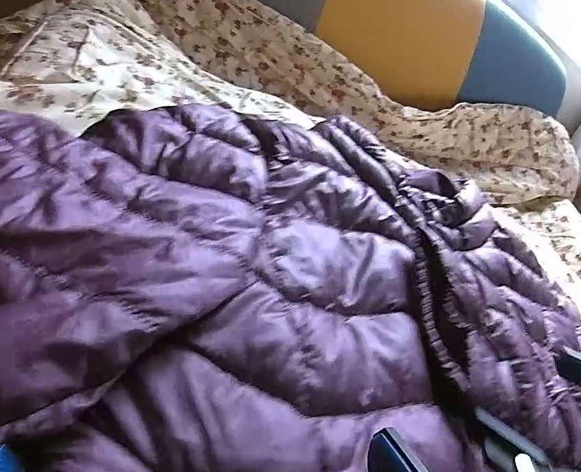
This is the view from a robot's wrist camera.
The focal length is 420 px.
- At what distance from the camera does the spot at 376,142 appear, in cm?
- 34.9 centimetres.
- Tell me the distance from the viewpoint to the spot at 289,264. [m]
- 0.200 metres.
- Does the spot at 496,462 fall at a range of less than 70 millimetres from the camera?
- Nope.
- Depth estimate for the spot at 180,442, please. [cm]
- 11.4 centimetres.
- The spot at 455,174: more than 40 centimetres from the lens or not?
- Yep.
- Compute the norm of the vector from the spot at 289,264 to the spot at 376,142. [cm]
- 19.1 centimetres.
